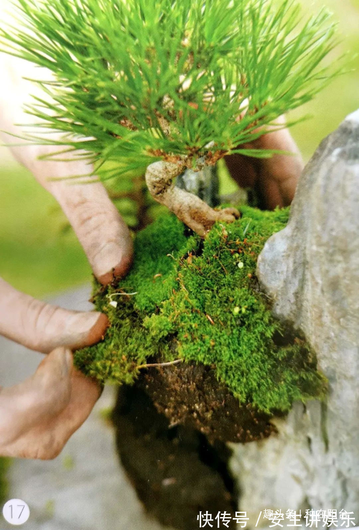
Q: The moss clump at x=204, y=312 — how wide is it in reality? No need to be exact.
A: Somewhere near 93 mm.
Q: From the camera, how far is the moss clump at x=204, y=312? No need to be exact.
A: Roughly 148 mm from the viewpoint.
